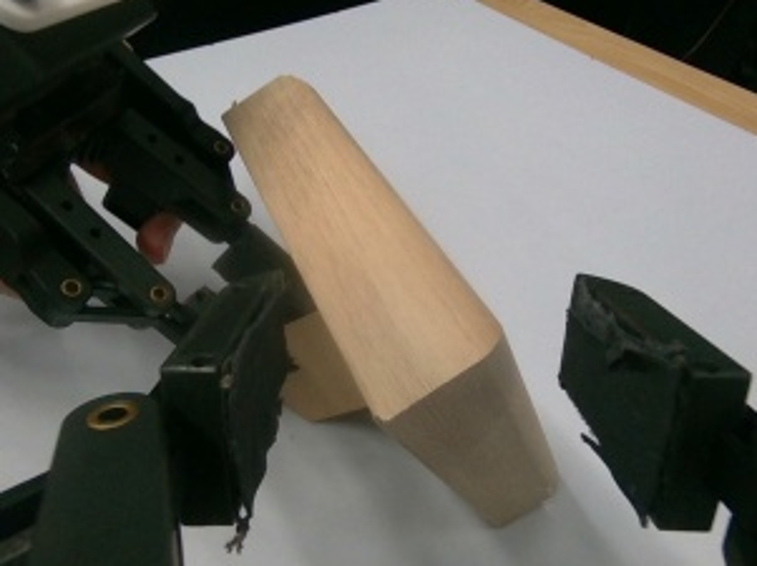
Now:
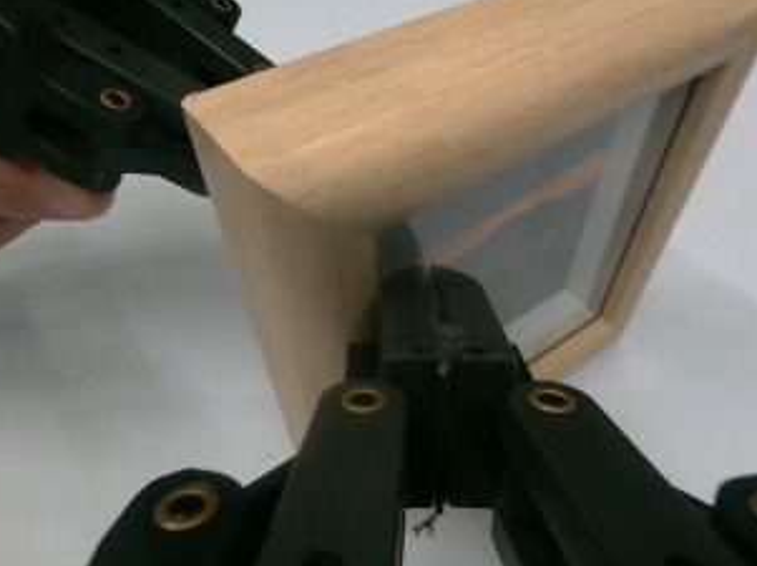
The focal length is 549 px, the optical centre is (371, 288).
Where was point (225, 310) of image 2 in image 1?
hidden
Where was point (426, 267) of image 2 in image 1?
moved
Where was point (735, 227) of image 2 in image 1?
[693, 282]
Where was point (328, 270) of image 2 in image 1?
moved
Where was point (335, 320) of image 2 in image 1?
moved
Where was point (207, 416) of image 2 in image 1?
hidden
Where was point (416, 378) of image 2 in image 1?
on the gripper
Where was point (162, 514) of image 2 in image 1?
on the gripper
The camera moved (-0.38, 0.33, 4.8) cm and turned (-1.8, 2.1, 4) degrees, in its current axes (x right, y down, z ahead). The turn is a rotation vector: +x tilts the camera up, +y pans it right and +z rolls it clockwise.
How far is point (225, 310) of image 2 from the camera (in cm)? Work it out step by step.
In image 1: hidden, so can't triangulate
Depth ≈ 21.0 cm
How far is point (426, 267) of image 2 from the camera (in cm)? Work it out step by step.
In image 1: it moved, so can't triangulate
Depth ≈ 9.6 cm
